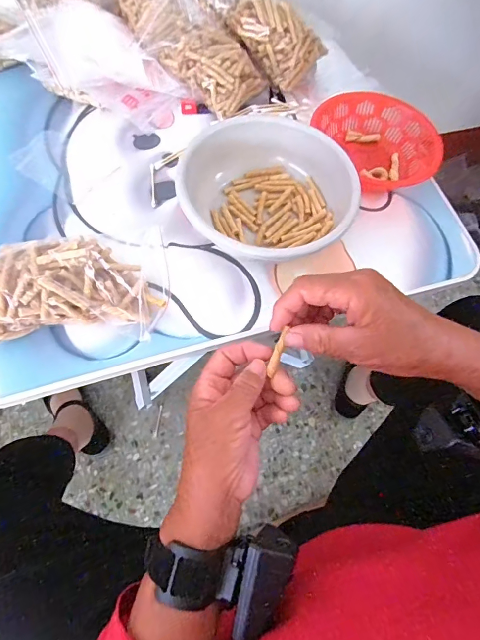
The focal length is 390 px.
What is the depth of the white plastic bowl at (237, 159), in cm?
44.1
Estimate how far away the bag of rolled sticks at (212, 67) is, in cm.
53.4
